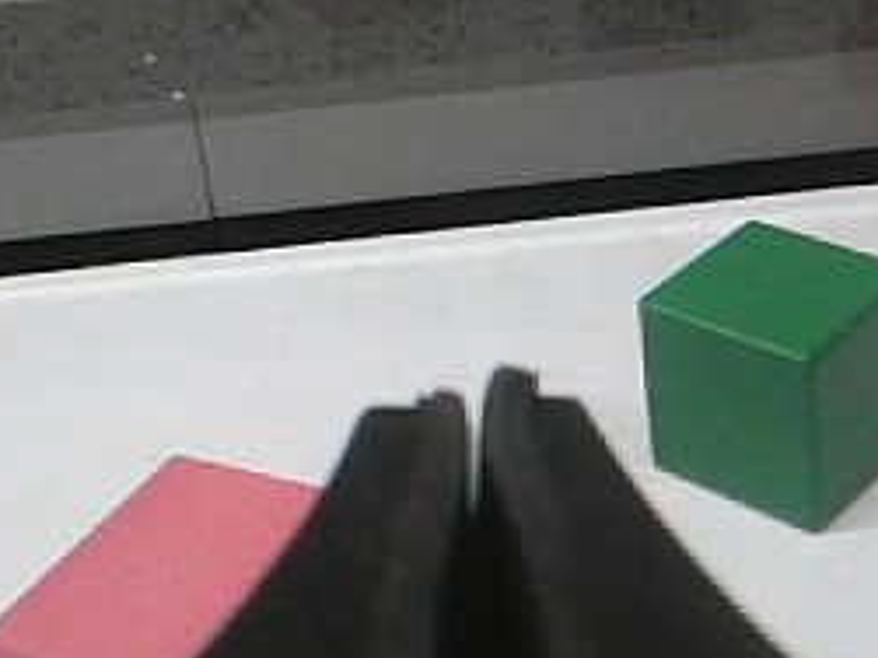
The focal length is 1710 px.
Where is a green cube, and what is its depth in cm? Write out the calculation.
Pixel: (781, 334)
Edges: (780, 229), (780, 516)
Size in pixels = 516 - 229 = 287 px
Physical size ~ 7.0 cm
Depth = focal length * physical size / size in pixels = 1710 * 7.0 / 287 = 41.7 cm
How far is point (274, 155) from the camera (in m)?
0.562
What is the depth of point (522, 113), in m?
0.554
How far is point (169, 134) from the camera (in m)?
0.554
